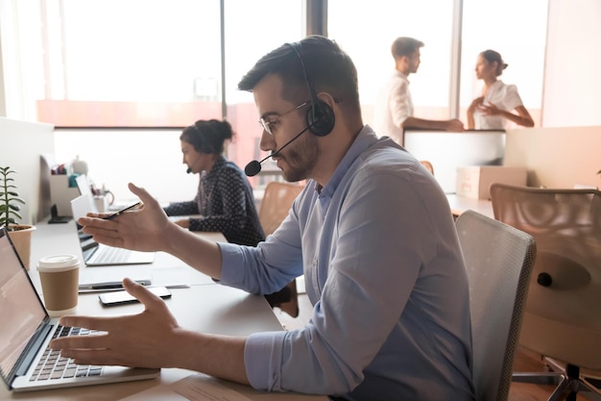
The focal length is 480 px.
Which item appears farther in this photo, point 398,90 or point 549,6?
point 549,6

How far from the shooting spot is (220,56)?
3.86 m

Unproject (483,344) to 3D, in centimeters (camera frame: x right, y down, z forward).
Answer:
(35, 27, 92)

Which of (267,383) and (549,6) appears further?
(549,6)

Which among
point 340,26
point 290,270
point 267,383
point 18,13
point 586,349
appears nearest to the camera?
point 267,383

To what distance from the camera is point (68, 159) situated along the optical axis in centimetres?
361

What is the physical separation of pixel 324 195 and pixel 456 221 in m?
0.33

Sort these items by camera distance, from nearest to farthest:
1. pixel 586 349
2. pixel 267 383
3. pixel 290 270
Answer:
pixel 267 383, pixel 290 270, pixel 586 349

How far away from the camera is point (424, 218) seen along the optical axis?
30.7 inches

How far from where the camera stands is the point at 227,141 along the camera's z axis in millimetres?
2648

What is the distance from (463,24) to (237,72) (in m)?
2.13

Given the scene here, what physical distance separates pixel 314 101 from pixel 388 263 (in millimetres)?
392

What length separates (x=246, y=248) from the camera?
1.25 m

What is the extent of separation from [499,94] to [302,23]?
1694 millimetres

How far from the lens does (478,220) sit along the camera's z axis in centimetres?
106

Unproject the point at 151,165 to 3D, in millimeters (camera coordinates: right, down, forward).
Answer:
(-1203, -279, 3875)

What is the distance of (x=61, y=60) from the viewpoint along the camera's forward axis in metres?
3.60

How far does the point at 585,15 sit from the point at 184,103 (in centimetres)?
359

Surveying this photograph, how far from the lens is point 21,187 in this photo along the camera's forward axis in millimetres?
2027

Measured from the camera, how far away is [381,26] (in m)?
4.17

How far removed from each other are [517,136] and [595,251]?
1802 mm

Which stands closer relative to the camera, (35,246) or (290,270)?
(290,270)

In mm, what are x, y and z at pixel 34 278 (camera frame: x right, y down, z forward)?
(-726, 212, 1311)
